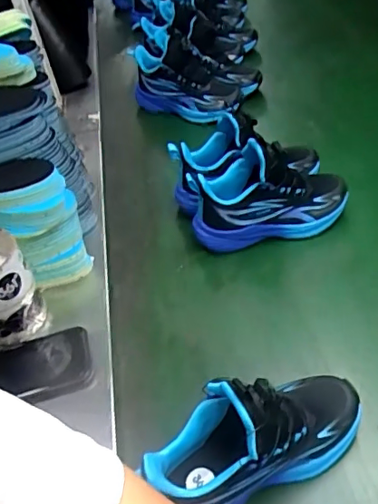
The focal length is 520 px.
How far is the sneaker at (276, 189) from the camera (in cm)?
70.9
